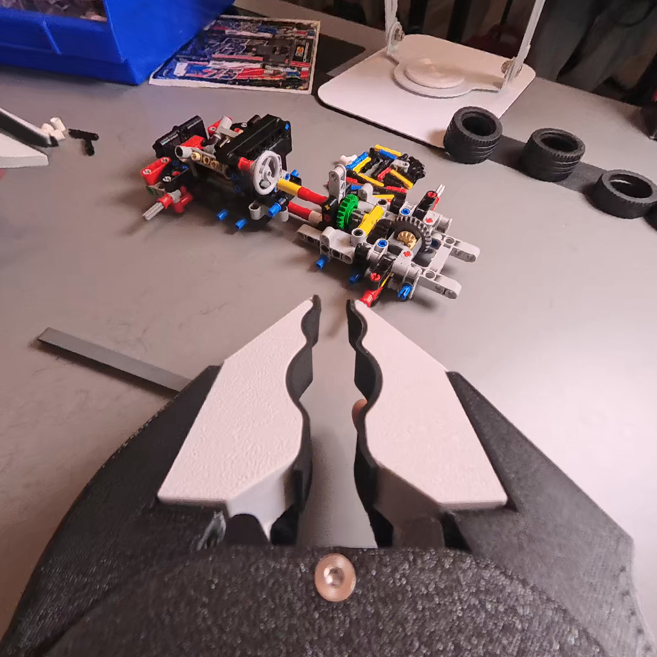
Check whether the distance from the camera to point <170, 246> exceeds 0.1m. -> Yes.
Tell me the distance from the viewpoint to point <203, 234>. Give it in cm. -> 24.1cm.
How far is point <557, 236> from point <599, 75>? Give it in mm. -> 1852mm.
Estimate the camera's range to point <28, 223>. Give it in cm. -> 24.3cm.
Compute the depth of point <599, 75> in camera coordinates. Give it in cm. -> 145.8cm.
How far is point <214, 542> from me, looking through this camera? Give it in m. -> 0.060m.
